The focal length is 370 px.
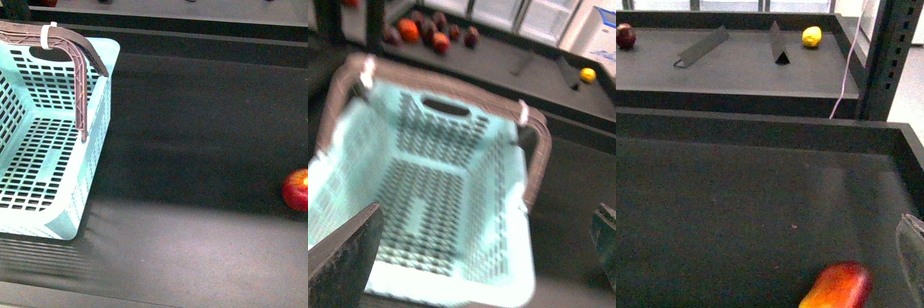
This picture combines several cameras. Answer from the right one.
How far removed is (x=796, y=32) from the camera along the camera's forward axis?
1.491 m

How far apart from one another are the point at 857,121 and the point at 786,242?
335mm

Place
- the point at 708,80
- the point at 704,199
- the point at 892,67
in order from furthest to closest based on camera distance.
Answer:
the point at 708,80 → the point at 892,67 → the point at 704,199

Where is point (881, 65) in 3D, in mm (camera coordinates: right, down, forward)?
(218, -176, 763)

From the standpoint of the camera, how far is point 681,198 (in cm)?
67.2

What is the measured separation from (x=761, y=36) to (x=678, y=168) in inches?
33.93

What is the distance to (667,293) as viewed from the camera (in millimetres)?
514

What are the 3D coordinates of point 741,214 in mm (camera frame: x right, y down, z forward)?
(-51, 106, 657)

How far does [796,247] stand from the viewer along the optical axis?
23.85 inches

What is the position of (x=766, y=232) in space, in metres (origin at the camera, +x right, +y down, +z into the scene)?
(-0.007, 0.131, 0.626)

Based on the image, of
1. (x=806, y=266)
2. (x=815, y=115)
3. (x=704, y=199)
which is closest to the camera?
(x=806, y=266)

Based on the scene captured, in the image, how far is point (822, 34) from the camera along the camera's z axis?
1466 millimetres

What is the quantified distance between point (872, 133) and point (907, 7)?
253mm

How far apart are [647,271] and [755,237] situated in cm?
18.2

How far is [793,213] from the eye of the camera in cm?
67.2

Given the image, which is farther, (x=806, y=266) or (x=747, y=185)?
(x=747, y=185)

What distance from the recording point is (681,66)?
3.810 feet

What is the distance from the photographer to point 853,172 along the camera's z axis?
2.563 feet

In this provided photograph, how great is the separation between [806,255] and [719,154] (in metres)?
0.302

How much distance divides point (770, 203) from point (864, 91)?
33.2cm

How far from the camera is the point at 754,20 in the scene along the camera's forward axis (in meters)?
1.472

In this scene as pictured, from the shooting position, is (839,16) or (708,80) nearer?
(708,80)

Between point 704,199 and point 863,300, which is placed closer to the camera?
point 863,300
